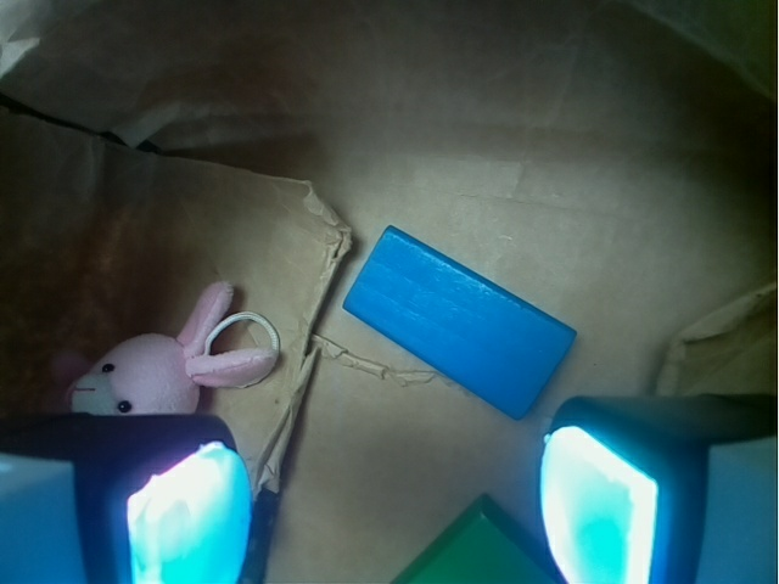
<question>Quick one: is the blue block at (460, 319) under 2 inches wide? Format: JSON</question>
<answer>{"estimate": true}</answer>
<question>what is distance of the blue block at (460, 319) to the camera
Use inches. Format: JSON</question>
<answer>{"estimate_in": 4.6}</answer>
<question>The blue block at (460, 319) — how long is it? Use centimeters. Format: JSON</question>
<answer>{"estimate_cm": 6.3}</answer>
